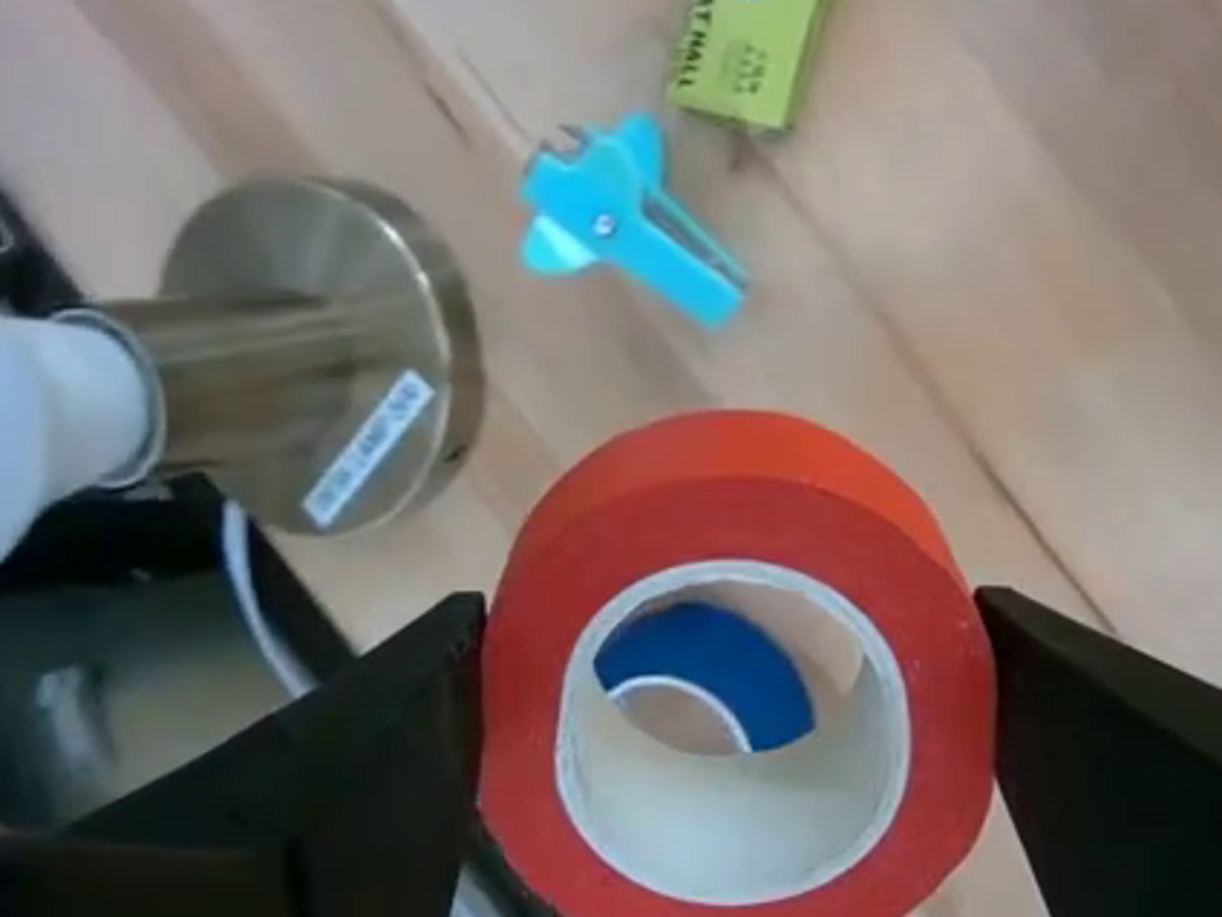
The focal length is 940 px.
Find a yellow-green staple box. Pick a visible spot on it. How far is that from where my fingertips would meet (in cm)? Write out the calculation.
Where the fingertips would meet: pixel (753, 644), depth: about 10.9 cm
Yellow-green staple box: pixel (750, 36), depth: about 19.1 cm
Ahead = object depth - fingertip depth = 19.1 - 10.9 = 8.2 cm
Right of the fingertips: about 0.8 cm
Down from the fingertips: about -11.0 cm
Total distance = sqrt(ahead^2 + right^2 + down^2) = sqrt(8.2^2 + 0.8^2 + (-11.0)^2) = 13.7 cm
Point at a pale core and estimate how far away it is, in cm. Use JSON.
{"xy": [739, 820], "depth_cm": 11.6}
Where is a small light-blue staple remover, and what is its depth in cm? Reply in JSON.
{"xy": [632, 211], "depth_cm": 19.0}
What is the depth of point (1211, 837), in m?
0.07
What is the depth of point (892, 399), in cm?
21.4
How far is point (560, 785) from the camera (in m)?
0.10
